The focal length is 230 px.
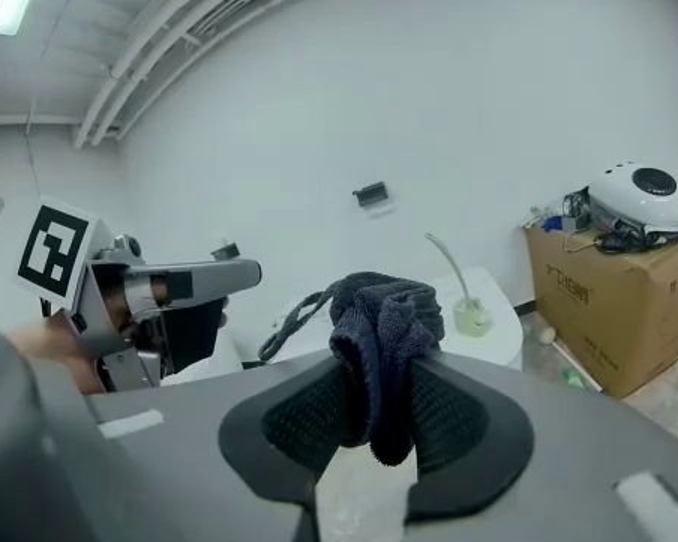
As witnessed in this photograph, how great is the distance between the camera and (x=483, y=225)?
1.108 m

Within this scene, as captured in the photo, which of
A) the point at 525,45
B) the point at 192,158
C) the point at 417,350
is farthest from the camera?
the point at 192,158

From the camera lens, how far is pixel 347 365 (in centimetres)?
9.9

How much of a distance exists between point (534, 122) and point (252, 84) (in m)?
1.786

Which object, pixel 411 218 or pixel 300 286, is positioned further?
pixel 300 286

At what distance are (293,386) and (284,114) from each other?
1.547 meters

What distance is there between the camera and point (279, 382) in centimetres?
7.7

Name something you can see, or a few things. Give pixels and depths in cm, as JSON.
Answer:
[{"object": "cloth", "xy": [381, 338], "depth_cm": 10.0}, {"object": "brush", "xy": [467, 302], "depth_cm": 75.2}]

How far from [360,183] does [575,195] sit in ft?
3.673

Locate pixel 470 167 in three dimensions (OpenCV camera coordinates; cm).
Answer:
(71.0, -55.5, 101.6)

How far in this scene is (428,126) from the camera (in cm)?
100.5

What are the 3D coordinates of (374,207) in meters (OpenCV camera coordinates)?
(0.200, -0.364, 1.265)

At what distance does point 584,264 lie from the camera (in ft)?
1.895

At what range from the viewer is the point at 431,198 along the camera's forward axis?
3.767ft

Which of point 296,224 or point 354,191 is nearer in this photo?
point 354,191

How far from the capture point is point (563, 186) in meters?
0.867

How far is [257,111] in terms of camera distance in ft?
4.089

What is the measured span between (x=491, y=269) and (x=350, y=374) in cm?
141.5
